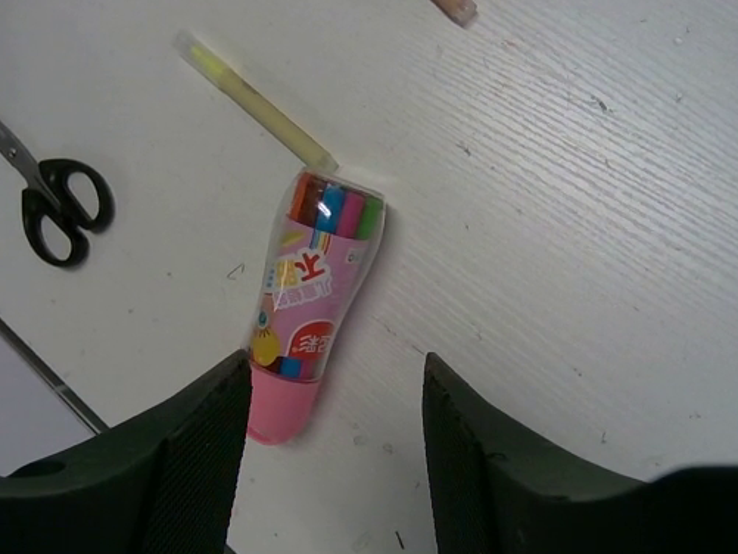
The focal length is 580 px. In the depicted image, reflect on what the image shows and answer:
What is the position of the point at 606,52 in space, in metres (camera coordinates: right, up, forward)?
(0.104, 0.098, 0.256)

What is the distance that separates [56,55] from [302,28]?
0.168 meters

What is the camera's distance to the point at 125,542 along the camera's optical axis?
0.067m

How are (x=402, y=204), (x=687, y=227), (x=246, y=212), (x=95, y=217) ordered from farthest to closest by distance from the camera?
(x=95, y=217) → (x=246, y=212) → (x=402, y=204) → (x=687, y=227)

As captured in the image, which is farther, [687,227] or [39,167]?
[39,167]

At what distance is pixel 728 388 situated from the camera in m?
0.239

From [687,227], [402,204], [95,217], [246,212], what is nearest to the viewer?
[687,227]

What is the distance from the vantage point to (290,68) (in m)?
0.304

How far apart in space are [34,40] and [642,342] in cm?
39.0

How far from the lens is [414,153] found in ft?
0.927

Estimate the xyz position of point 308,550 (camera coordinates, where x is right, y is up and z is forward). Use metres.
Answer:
(-0.032, -0.145, 0.299)

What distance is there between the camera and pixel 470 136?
0.899 ft

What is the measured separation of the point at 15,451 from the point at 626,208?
1.269ft

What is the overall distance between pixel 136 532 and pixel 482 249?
0.729 feet

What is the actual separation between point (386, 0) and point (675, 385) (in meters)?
0.223

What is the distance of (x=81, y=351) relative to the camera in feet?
1.143

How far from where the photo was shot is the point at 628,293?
25.1cm

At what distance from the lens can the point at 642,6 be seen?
0.251 m

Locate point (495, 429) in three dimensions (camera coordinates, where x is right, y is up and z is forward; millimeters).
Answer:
(21, -25, 95)

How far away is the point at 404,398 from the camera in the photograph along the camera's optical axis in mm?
283

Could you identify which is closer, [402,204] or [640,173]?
[640,173]

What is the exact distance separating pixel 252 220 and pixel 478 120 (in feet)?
0.416

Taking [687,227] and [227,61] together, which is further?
[227,61]
